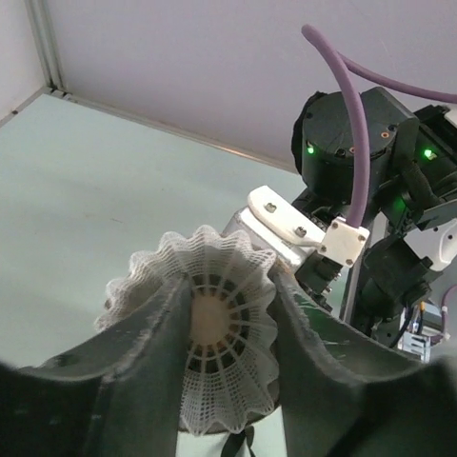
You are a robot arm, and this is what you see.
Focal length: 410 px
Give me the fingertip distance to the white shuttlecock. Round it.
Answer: Approx. 3 centimeters.
